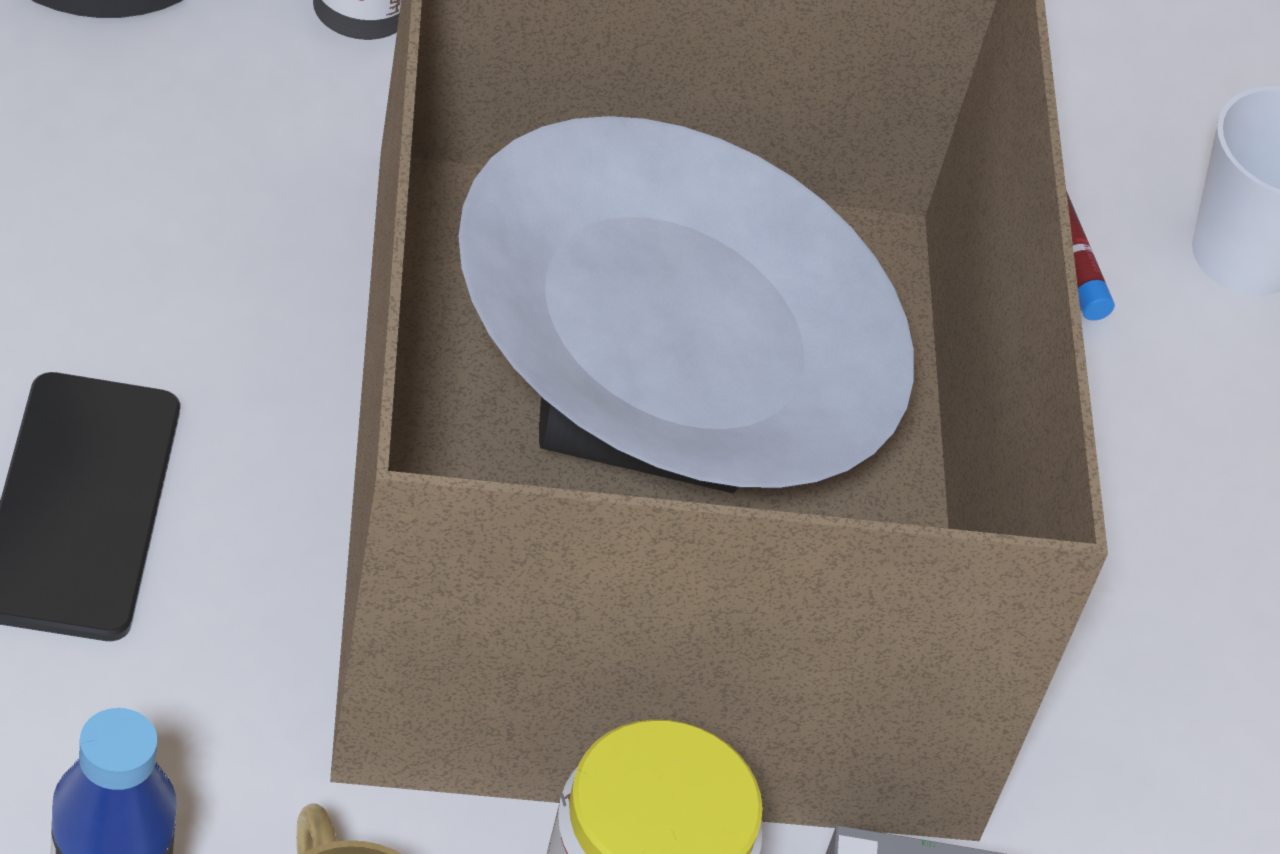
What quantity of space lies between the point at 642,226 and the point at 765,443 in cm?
14.0

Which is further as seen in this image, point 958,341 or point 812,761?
point 958,341

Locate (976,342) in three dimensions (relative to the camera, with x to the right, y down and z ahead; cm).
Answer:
(16.5, -4.2, 155.1)

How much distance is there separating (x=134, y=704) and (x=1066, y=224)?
1.550 feet

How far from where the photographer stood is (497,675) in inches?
53.41

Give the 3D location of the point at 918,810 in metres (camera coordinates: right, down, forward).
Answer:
(0.127, 0.175, 1.436)

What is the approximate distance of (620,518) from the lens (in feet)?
4.176

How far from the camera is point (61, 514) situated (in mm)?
1481

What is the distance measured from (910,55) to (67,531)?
0.492 meters

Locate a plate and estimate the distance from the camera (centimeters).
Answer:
(686,302), 151.2 centimeters

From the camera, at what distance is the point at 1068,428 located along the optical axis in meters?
1.356

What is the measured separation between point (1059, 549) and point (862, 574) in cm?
8.1

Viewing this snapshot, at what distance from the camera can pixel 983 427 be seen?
4.974ft

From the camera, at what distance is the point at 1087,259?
1684mm

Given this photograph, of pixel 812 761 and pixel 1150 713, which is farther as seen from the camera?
pixel 1150 713

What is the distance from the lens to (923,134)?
5.445 feet

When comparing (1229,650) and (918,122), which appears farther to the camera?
(918,122)

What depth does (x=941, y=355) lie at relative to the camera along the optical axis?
1.628m
